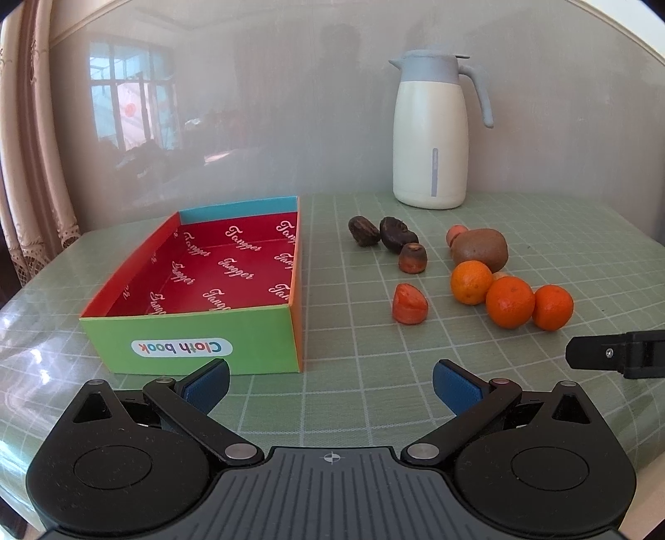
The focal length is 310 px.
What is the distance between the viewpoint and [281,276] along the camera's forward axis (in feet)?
1.053

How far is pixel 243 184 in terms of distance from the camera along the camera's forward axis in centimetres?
57.2

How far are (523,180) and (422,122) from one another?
1.053 feet

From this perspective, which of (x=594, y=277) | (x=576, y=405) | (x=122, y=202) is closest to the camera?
(x=576, y=405)

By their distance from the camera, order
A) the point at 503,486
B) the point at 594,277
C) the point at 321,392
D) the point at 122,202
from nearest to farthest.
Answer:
the point at 503,486, the point at 321,392, the point at 594,277, the point at 122,202

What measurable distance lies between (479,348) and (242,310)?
0.563ft

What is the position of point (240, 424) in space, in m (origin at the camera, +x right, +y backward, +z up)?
(-0.055, -0.169, -0.083)

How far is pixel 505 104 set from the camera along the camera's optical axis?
1.576 ft

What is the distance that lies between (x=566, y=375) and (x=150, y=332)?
0.295 meters

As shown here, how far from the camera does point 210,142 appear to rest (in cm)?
52.5

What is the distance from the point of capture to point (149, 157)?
0.526 m

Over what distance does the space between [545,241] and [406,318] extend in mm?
293

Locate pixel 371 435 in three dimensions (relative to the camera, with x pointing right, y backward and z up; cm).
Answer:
(2.2, -16.1, -8.4)

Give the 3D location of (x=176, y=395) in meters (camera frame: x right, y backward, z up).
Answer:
(-0.047, -0.082, -0.033)

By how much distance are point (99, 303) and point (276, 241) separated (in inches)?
9.33

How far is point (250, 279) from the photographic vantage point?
1.038 feet

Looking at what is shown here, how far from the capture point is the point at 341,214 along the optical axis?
1.547 feet

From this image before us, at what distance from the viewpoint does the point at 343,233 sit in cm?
40.9

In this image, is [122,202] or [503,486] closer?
[503,486]

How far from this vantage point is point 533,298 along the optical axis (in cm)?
21.0

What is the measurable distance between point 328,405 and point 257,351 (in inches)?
2.22

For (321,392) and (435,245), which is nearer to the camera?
(321,392)

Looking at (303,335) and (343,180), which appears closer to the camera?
(303,335)
